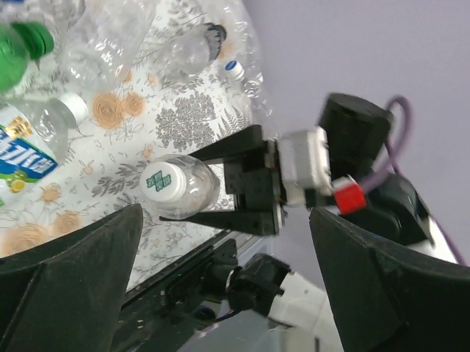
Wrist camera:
A lid slides in horizontally and hides the white round plastic screw cap at (162, 179) only after hiding the green bottle at (25, 40). From which side of the image does it enter: right or left? Answer in JSON.
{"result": "left"}

Suppose I rotate this shot 90° clockwise to make it portrait. Will the green bottle at (25, 40) sit lower or higher in the frame than the white round plastic screw cap at (162, 179)? Answer in JSON.
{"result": "higher"}

